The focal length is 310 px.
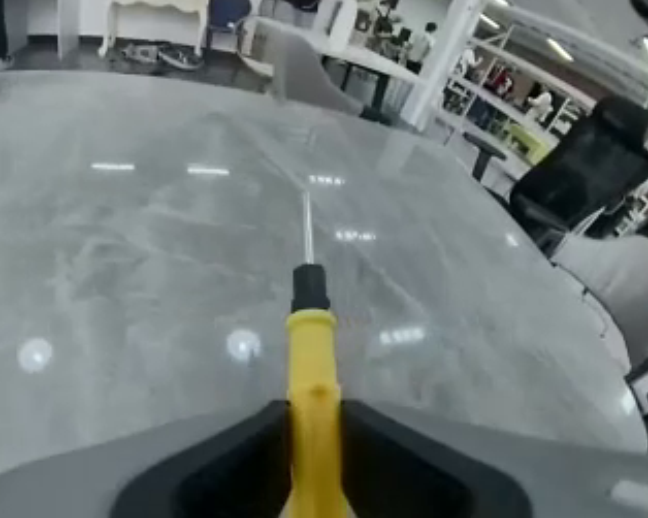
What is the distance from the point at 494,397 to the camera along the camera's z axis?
0.725 ft

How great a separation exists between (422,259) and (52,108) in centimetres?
48.1

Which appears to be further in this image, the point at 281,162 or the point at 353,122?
the point at 353,122

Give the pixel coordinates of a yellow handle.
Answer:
(308, 370)

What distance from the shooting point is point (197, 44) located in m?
2.586

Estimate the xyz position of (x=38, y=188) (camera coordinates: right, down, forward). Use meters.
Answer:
(-0.248, -0.059, 0.207)

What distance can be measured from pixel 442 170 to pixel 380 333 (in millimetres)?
398

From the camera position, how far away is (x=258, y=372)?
180 millimetres

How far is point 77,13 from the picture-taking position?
2.029 m

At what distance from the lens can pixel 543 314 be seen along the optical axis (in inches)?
12.72

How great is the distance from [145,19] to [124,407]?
3.734 meters

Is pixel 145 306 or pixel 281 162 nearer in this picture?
pixel 145 306

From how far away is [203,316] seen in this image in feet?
0.630

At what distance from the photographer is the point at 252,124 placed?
40.5 centimetres

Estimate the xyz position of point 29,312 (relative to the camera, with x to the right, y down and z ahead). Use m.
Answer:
(-0.180, 0.035, 0.146)

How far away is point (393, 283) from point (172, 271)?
0.183m

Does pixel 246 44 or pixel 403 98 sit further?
pixel 403 98

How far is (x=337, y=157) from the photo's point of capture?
41.5 cm
